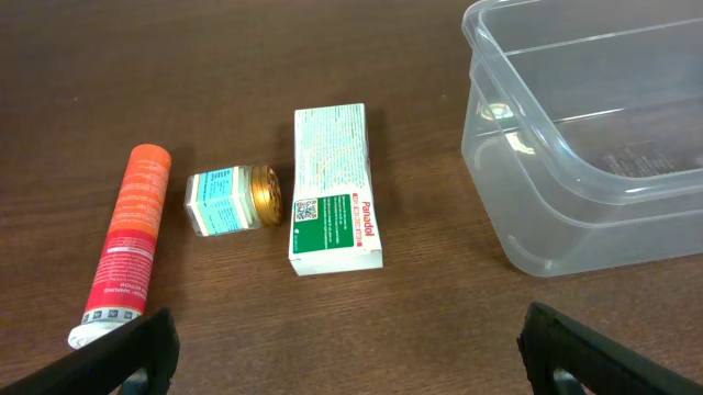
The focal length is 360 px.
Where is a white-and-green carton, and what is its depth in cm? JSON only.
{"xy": [335, 240], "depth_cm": 19.8}
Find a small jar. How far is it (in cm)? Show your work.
Location: (233, 193)
Edge pixels: (227, 168), (237, 230)
Size in pixels = √((237 - 227)² + (230 - 168)²) = 63 px
Real size ≈ 3.9 cm
Distance = focal length × real size / size in pixels = 360 × 3.9 / 63 = 22.3 cm
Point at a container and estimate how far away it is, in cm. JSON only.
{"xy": [582, 144], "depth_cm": 25.3}
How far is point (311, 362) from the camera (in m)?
0.188
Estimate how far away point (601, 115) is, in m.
0.266
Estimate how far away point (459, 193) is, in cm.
24.0
